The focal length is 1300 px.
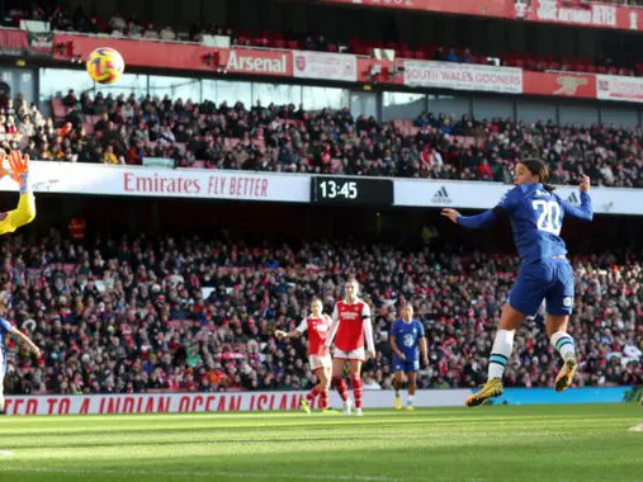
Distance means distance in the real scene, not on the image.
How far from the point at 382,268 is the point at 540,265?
28.9 meters

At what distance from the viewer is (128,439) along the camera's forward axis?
14.8 metres

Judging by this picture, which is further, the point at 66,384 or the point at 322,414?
the point at 66,384

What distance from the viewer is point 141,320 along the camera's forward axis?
116 feet

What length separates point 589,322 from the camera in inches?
1662

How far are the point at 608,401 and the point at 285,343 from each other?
9.87 meters

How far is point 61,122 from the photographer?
132 ft

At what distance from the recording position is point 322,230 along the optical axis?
4523 centimetres

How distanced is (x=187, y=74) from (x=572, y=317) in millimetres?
15226

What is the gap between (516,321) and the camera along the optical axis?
45.3ft

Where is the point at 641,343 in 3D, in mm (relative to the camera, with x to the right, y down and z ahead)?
(10480, 3349, 42427)

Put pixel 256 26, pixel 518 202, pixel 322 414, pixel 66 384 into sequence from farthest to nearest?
pixel 256 26 → pixel 66 384 → pixel 322 414 → pixel 518 202

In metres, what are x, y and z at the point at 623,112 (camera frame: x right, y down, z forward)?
(12.39, -5.29, 53.14)

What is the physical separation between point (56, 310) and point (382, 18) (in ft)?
66.2

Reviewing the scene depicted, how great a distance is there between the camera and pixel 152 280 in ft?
123

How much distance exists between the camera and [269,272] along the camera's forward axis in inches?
1573

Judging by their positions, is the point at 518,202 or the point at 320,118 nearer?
the point at 518,202

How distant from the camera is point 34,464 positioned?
10.5 meters

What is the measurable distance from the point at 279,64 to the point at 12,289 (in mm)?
14281

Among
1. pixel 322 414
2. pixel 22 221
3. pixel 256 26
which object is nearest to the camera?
pixel 22 221

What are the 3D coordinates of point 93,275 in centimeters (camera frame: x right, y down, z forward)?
(-650, 99, 3719)

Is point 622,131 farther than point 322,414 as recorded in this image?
Yes

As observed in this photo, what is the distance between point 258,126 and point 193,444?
30.3m
